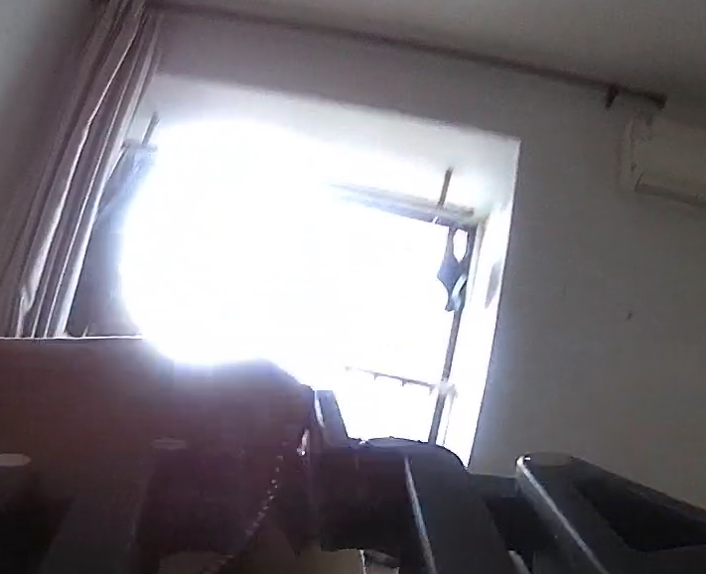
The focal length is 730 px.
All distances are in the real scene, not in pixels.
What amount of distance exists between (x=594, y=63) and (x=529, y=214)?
634 mm

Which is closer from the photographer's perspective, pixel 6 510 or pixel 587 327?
pixel 6 510

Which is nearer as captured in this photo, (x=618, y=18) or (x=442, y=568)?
(x=442, y=568)

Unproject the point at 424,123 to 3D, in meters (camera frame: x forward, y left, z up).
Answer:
(2.711, -0.272, 0.605)

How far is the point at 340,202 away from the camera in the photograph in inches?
121.66

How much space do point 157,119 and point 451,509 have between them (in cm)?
312.5

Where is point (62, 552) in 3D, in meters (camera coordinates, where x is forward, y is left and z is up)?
(0.068, 0.029, -0.028)

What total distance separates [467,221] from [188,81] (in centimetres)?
126.0

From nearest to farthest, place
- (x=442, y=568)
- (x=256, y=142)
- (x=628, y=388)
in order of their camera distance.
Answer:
(x=442, y=568)
(x=628, y=388)
(x=256, y=142)

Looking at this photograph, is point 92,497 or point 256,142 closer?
point 92,497

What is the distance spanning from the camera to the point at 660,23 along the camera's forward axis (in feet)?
7.506

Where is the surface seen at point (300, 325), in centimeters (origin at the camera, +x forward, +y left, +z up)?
(303.4, 21.4, -15.7)

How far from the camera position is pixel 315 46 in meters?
2.795

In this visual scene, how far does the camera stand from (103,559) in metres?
0.067

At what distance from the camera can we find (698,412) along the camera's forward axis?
2.272 m

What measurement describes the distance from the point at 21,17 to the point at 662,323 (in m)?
2.462

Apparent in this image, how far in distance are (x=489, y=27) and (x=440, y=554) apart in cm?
270.7

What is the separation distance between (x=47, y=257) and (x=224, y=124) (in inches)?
39.08

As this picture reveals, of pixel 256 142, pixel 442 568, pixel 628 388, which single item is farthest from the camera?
pixel 256 142

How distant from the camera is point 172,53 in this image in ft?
9.176

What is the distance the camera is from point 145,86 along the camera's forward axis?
284.0 cm

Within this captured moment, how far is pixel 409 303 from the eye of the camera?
10.192ft

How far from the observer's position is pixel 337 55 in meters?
2.782
